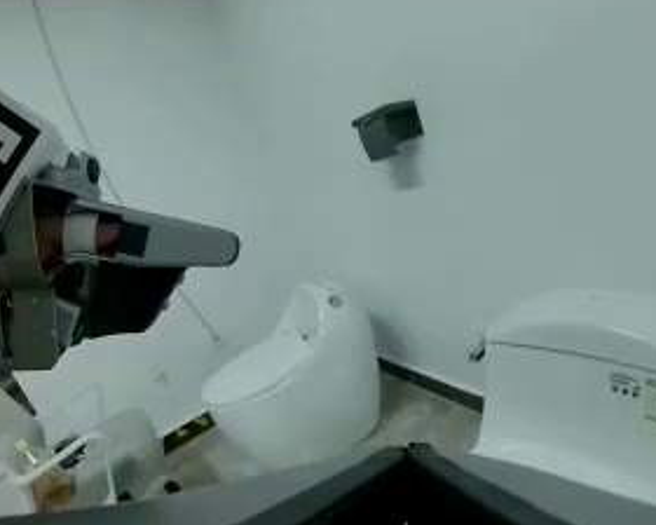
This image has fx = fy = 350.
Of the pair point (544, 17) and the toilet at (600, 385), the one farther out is point (544, 17).
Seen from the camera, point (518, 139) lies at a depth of 67.7 centimeters.
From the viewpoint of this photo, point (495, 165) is 75.3 centimeters away.
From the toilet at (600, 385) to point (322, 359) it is 86.4 centimeters.
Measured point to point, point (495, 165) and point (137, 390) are 180.6 centimeters apart.
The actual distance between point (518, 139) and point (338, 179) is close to 75.1 centimeters.
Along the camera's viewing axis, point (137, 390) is 164.1 centimeters out.
